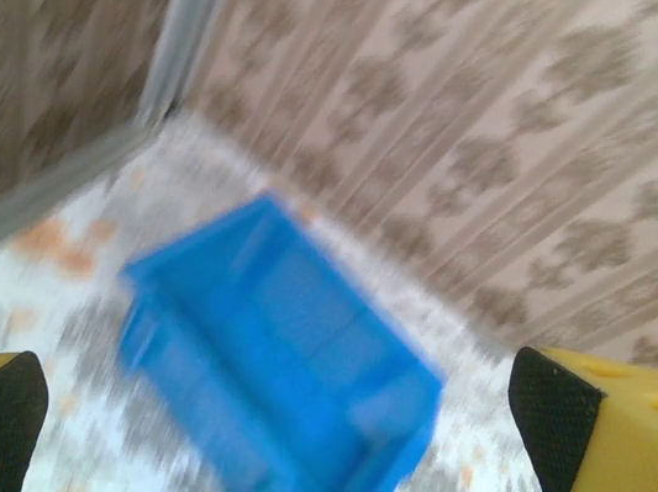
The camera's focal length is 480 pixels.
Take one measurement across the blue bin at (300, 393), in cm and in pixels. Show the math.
Actual size: about 16.7 cm
Edge pixels: (193, 439), (354, 290)
Size in the image = sqrt((354 - 193)^2 + (439 - 290)^2) = 219 px
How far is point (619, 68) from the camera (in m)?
0.409
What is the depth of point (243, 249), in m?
0.445
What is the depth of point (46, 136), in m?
0.485
